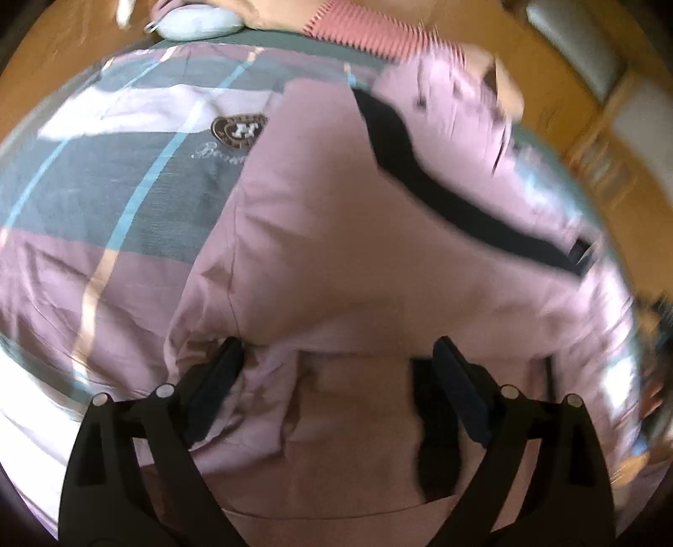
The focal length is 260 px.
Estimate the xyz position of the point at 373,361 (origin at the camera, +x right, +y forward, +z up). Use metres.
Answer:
(0.021, 0.139, -0.053)

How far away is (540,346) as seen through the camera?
0.593ft

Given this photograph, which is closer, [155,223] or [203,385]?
[203,385]

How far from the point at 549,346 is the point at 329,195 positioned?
0.249m

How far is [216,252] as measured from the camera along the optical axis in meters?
0.129

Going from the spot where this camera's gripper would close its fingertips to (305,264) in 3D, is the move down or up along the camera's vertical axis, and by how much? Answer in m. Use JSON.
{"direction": "up", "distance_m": 0.037}

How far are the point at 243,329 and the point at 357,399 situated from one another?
6.8cm

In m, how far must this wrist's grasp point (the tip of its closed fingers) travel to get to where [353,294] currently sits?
0.025

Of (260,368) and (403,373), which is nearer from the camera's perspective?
(260,368)

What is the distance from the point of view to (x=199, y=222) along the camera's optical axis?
0.590 feet

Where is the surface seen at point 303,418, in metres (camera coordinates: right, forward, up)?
(-0.015, 0.106, -0.070)

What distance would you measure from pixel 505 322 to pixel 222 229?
22.0 cm

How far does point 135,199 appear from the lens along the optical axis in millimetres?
170

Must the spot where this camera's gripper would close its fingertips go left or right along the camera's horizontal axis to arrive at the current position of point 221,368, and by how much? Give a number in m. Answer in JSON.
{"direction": "left", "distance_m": 0.044}

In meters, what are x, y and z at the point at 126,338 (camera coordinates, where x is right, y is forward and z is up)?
(-0.136, 0.122, -0.046)

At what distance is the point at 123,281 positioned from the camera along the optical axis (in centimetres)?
13.9

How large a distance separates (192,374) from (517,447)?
10.7 centimetres

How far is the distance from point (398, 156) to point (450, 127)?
17.1 centimetres

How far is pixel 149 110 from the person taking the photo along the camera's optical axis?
0.228m

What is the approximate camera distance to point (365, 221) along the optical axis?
0.160 m

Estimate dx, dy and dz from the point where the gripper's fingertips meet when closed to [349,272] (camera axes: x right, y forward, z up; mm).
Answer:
(8, 13, 32)

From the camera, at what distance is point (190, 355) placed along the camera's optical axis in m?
0.106

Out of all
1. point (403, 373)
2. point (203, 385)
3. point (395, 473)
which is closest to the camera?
point (203, 385)

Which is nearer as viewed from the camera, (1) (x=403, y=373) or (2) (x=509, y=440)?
(2) (x=509, y=440)

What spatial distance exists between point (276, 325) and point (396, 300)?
0.072m

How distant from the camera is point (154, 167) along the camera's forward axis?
7.51 inches

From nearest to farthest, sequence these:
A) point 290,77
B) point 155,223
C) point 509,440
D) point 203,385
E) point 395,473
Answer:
point 509,440
point 203,385
point 395,473
point 155,223
point 290,77
